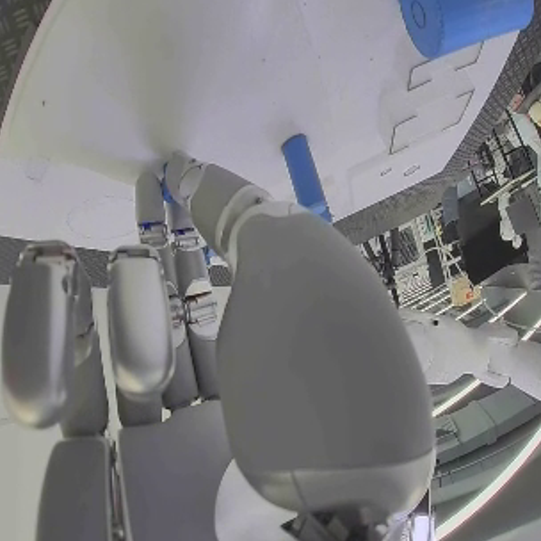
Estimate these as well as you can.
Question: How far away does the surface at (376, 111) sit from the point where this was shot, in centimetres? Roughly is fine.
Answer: around 15 cm

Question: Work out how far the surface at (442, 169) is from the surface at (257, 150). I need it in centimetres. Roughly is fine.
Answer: around 32 cm

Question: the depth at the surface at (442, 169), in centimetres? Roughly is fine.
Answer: around 31 cm

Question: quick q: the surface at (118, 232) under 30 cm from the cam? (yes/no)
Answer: yes

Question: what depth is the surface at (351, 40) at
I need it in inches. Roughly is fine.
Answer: around 4 in

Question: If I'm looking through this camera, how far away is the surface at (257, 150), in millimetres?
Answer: around 152 mm

